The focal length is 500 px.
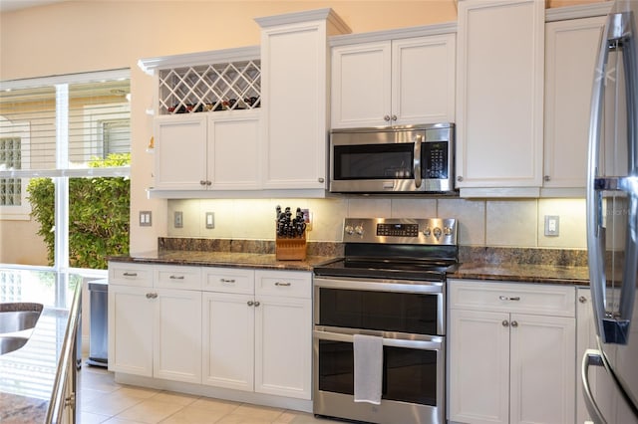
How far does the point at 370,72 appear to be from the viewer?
10.3 feet

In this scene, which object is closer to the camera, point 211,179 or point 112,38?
point 211,179

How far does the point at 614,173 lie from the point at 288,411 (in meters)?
2.39

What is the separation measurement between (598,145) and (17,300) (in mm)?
1926

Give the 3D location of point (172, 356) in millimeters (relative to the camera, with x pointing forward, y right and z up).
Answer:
(3283, -953, -947)

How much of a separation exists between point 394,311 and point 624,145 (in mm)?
1731

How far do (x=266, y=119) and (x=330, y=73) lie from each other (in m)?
0.51

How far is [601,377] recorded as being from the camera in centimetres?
139

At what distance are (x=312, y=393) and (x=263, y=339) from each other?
429 millimetres

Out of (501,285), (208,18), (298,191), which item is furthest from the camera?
(208,18)

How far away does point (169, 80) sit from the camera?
373 cm

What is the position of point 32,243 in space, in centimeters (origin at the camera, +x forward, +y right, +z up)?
(475, -271, -30)

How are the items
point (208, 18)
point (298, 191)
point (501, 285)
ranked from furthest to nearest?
point (208, 18) > point (298, 191) > point (501, 285)

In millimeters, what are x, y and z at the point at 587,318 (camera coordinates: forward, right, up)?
(2443, 1305, -516)

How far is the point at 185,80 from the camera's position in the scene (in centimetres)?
371

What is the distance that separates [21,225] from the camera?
4797 mm

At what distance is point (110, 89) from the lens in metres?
4.38

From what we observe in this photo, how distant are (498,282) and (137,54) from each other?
3351 millimetres

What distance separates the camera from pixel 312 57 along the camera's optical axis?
126 inches

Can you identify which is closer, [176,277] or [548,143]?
[548,143]

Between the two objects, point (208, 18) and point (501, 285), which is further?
point (208, 18)

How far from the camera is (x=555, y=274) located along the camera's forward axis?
2635 millimetres

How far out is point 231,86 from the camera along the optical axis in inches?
140
